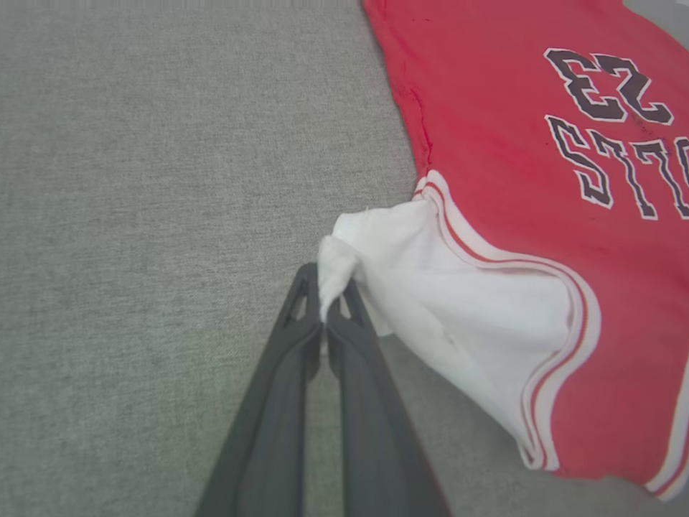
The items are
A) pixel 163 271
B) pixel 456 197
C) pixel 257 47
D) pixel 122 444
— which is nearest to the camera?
pixel 122 444

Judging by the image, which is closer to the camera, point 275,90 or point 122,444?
point 122,444

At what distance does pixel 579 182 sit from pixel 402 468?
21.5 cm

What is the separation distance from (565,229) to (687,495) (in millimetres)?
134

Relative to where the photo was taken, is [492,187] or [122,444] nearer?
[122,444]

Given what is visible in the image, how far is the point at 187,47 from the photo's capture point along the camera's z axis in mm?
212

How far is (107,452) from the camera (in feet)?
0.400

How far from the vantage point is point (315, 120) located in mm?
196

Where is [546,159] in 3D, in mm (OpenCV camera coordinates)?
(122, -60, 209)

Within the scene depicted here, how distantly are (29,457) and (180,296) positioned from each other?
7.4 centimetres

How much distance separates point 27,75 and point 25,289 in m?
0.136

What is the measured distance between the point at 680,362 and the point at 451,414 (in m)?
0.118

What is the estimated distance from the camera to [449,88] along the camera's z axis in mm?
225

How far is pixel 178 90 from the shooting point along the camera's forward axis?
19.2 centimetres

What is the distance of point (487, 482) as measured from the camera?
142 millimetres

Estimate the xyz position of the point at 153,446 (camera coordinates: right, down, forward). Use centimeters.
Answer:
(-6.9, 6.8, 12.5)

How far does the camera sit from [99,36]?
20.8 centimetres

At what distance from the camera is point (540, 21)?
0.962 ft

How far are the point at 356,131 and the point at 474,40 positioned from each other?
0.147 meters

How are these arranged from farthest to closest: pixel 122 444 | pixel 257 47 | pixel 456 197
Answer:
pixel 257 47 → pixel 456 197 → pixel 122 444

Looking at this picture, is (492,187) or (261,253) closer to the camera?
(261,253)

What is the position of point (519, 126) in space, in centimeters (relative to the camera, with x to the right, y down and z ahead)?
(11.2, -8.5, 21.9)

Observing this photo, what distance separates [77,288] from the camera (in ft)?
0.458
